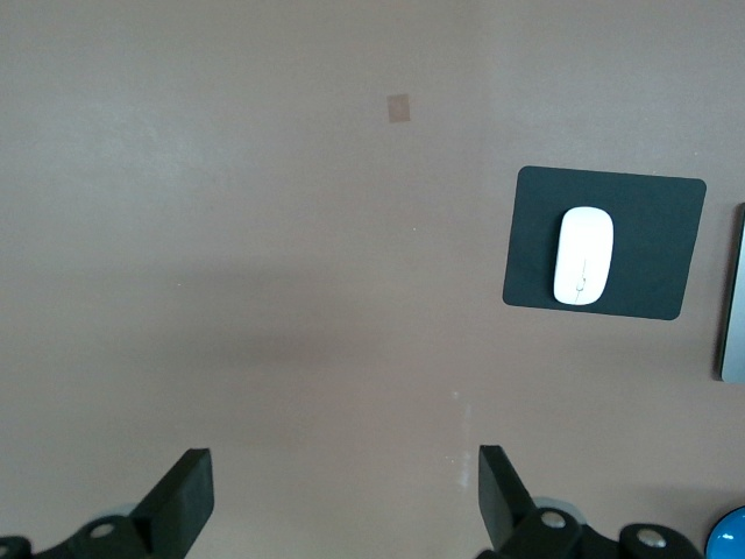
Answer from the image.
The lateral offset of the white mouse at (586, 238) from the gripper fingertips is 24.1 cm right.
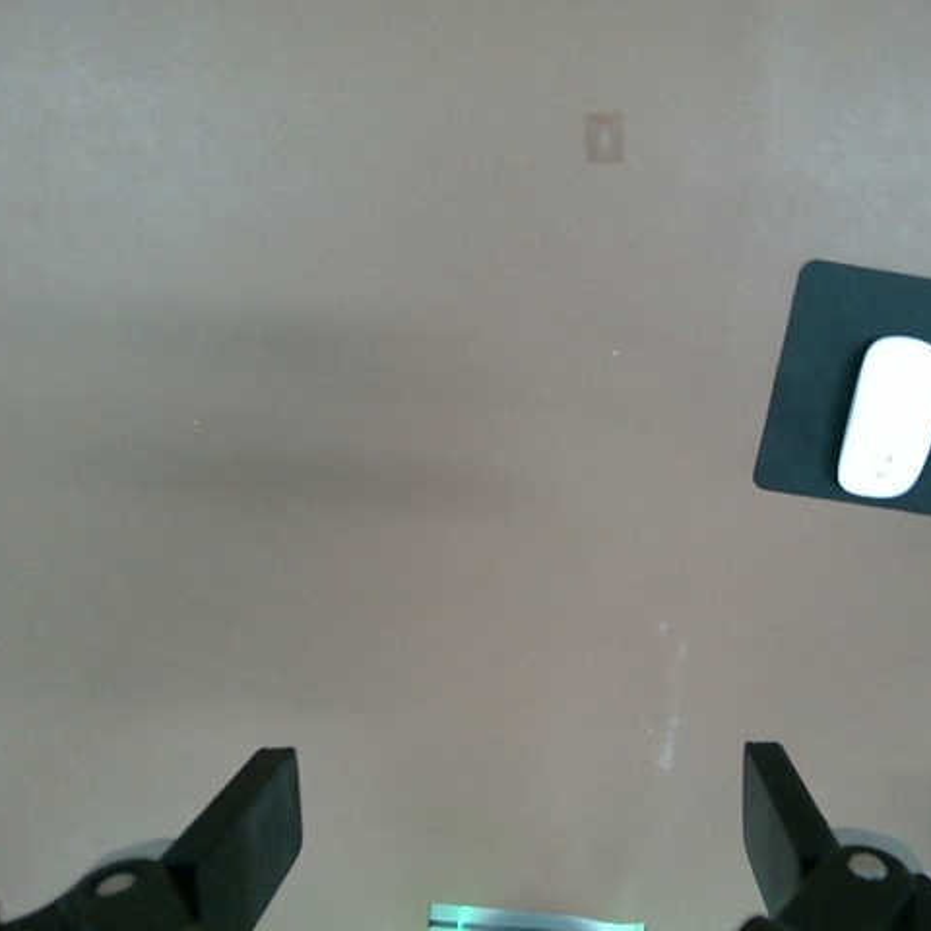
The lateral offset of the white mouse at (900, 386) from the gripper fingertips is 22.7 cm right.
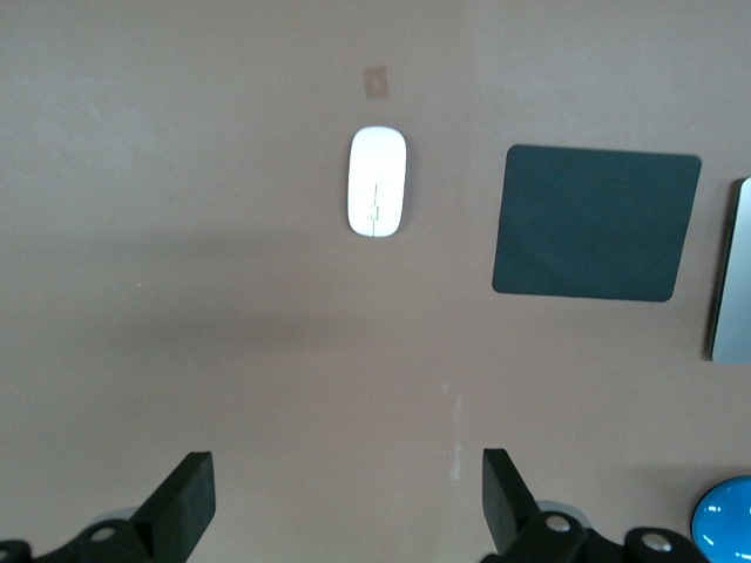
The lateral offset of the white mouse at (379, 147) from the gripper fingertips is 1.0 cm right.
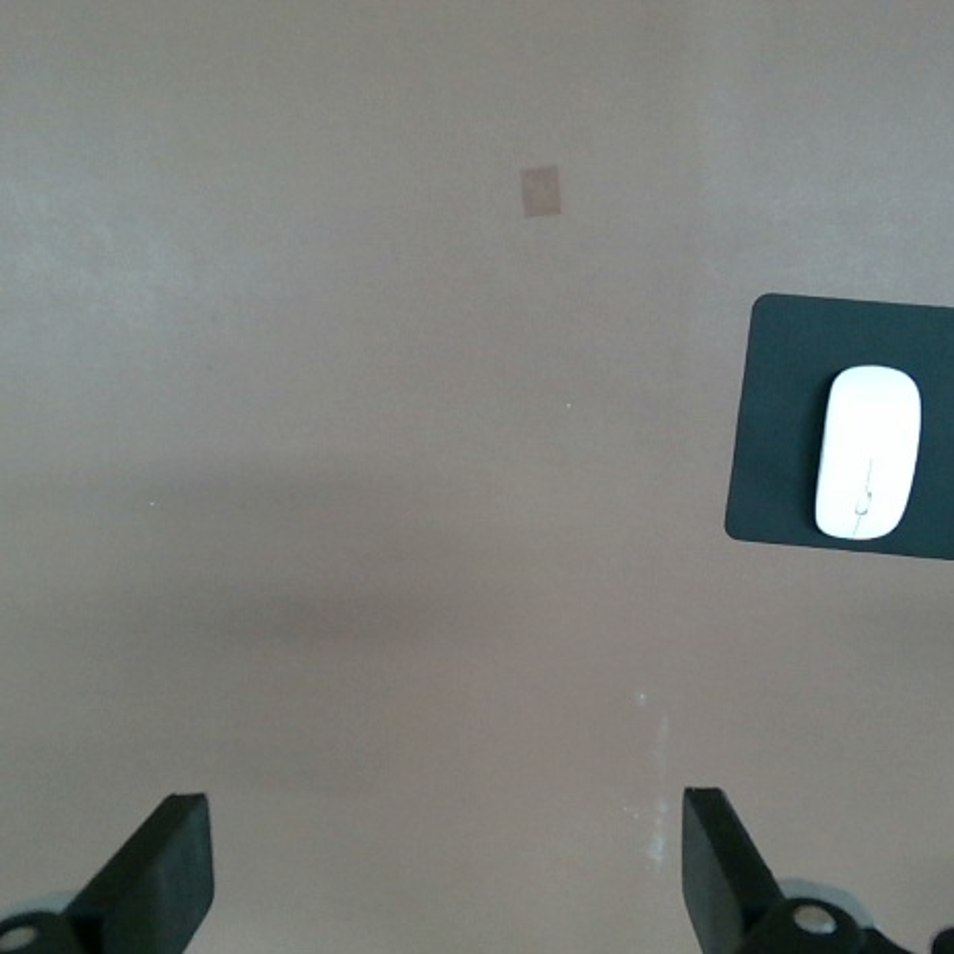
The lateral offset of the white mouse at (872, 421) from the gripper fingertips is 24.1 cm right.
